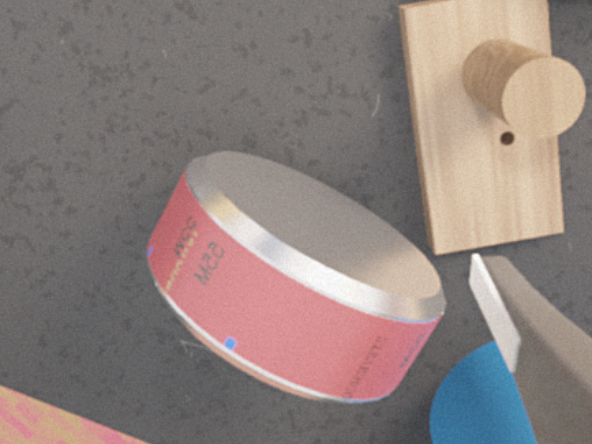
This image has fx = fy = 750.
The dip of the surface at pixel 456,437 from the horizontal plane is 86°.
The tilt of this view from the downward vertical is 22°.
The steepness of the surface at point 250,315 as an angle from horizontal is 20°.
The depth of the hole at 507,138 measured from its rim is 0.007 m.
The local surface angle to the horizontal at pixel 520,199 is 0°.
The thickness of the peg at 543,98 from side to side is 0.022 m.
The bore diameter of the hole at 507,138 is 0.005 m.
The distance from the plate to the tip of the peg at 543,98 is 0.040 m.
